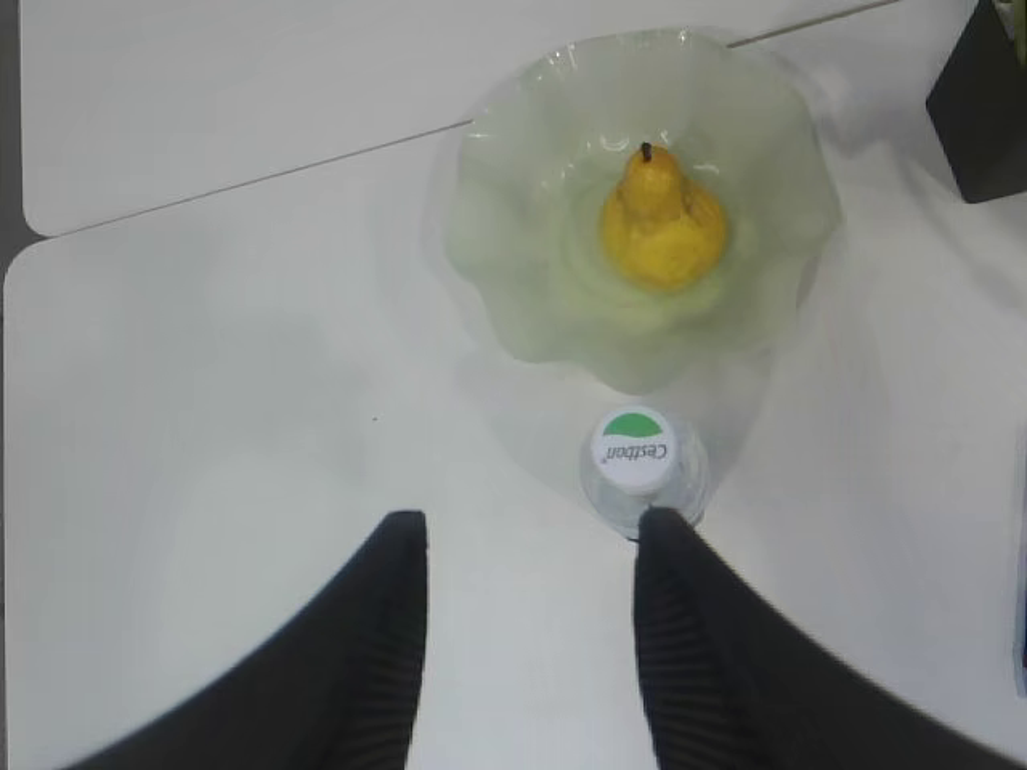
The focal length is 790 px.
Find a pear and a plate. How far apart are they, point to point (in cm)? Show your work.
Pear: at (661, 223), depth ≈ 42.5 cm
Plate: at (514, 273), depth ≈ 47.7 cm
Difference across the image ≈ 8.2 cm
Depth difference = 47.7 − 42.5 = 5.2 cm
Straight-line distance = √(difference across the image² + depth difference²) = √(8.2² + 5.2²) = 9.7 cm
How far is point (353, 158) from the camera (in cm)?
55.5
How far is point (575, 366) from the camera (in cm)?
48.5
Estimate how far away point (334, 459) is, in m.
0.500
